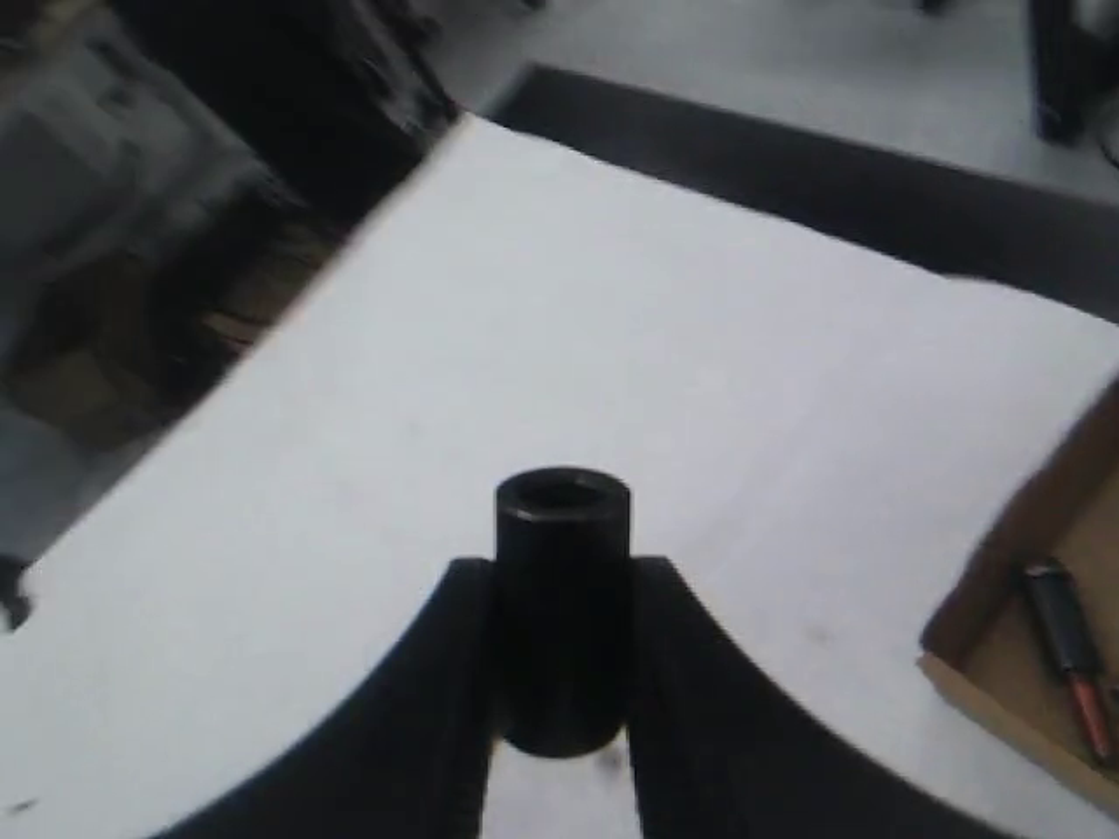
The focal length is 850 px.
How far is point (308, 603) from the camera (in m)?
0.471
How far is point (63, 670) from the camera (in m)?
0.522
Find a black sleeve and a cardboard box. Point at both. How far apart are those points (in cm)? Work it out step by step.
Black sleeve: at (560, 526), depth ≈ 10.2 cm
Cardboard box: at (1000, 661), depth ≈ 31.7 cm
Offset in the image plane ≈ 18.3 cm
Depth offset = 31.7 - 10.2 = 21.5 cm
Distance = √(offset in the image plane² + depth offset²) = √(18.3² + 21.5²) = 28.2 cm
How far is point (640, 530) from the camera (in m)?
0.410
